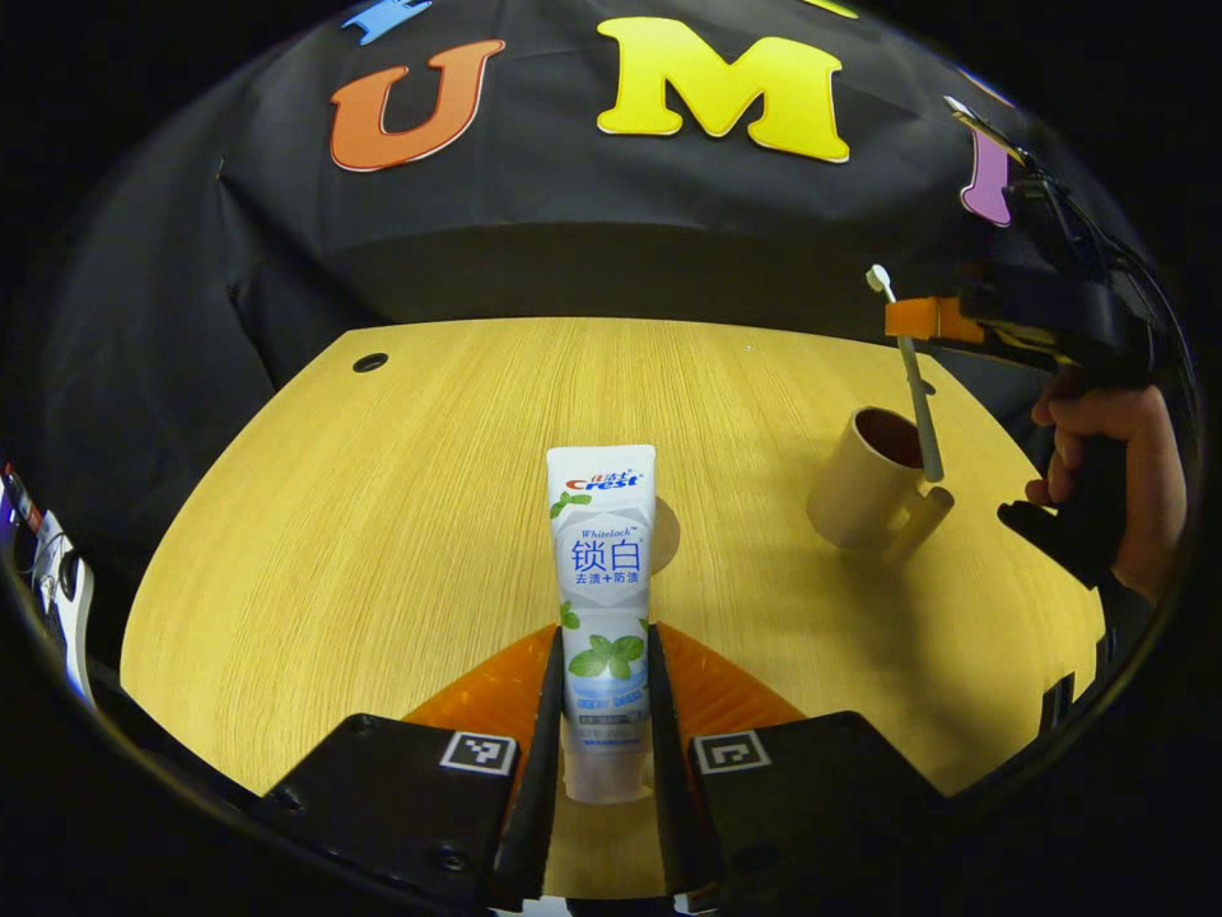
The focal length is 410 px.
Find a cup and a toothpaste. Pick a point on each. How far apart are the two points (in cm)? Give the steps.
Cup: pixel (867, 488), depth ~ 23.6 cm
Toothpaste: pixel (601, 475), depth ~ 12.6 cm
Difference across the image ~ 17.5 cm
Depth difference = 23.6 - 12.6 = 11.0 cm
Distance = sqrt(difference across the image**2 + depth difference**2) = sqrt(17.5**2 + 11.0**2) = 20.7 cm
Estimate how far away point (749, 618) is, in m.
0.239
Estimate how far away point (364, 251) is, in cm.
44.3
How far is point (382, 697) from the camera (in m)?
0.185
